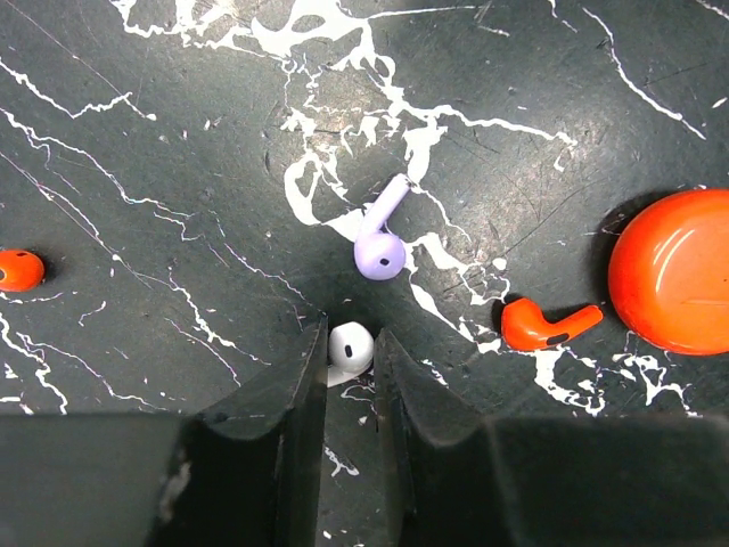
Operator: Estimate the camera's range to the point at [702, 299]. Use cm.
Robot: 12.3
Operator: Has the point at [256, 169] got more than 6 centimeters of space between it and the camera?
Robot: yep
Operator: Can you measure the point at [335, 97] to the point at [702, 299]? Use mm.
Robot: 120
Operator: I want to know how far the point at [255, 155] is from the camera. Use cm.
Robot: 14.0
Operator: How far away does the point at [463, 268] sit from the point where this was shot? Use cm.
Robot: 14.6
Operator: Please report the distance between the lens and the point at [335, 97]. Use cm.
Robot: 13.6
